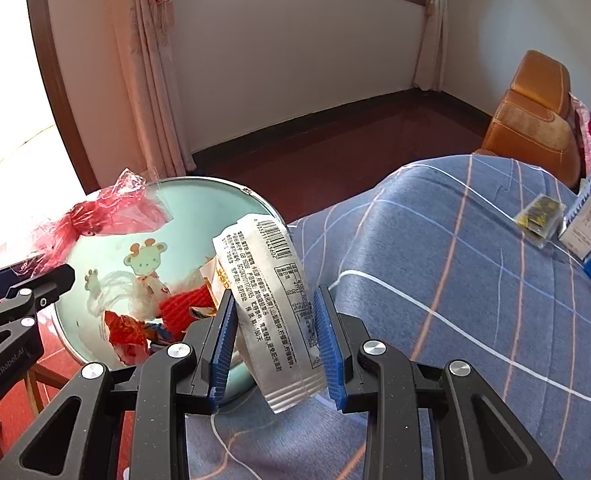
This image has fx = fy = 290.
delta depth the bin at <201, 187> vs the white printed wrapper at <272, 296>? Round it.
18 centimeters
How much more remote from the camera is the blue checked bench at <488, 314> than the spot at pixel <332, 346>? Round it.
12 centimeters
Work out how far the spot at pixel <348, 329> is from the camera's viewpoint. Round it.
9 centimeters
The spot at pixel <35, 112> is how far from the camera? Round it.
156 centimeters
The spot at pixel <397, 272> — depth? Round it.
21 centimeters
